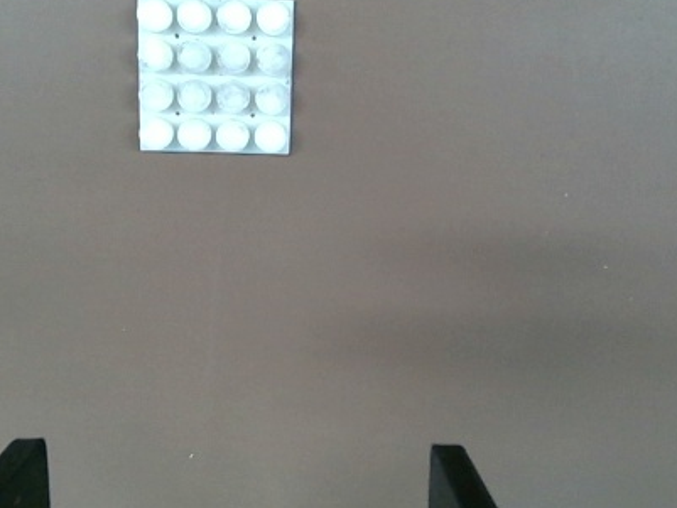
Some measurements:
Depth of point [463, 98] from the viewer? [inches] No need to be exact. About 22in.
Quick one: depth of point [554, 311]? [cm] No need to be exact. About 62cm.
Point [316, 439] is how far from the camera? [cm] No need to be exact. About 64cm.
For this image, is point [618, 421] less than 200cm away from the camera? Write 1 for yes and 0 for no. 1
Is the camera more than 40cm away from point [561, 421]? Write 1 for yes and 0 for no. 1
